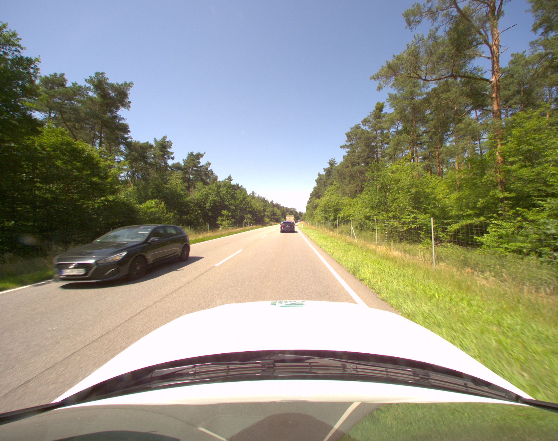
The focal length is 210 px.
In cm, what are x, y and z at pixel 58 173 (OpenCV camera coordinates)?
(-1770, -372, 1773)

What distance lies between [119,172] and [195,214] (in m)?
18.8

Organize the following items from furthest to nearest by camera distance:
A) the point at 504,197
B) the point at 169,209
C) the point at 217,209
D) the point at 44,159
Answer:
the point at 217,209, the point at 169,209, the point at 44,159, the point at 504,197

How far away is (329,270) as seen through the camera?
6362 mm

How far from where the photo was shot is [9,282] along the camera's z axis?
231 inches

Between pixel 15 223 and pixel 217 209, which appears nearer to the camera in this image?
pixel 15 223

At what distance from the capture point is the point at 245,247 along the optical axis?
1228 centimetres

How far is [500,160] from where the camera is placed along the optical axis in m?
12.1

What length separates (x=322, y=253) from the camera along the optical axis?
32.2 ft

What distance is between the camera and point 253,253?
10216 mm

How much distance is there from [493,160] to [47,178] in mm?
26696

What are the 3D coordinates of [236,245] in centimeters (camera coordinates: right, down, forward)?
(-265, 157, 1362)

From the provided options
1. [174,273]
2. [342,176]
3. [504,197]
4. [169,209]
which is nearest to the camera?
[174,273]

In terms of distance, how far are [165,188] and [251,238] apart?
851 inches

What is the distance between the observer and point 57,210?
17021mm

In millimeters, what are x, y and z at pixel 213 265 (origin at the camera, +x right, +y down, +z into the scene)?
(-2200, 1507, 7281)

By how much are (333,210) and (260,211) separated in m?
33.8

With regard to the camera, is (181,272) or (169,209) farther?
(169,209)

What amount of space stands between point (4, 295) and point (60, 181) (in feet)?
43.0

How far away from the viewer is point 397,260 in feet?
23.2

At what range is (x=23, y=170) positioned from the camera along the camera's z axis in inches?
708

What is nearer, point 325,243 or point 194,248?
point 194,248

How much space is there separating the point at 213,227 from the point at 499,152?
40.1m
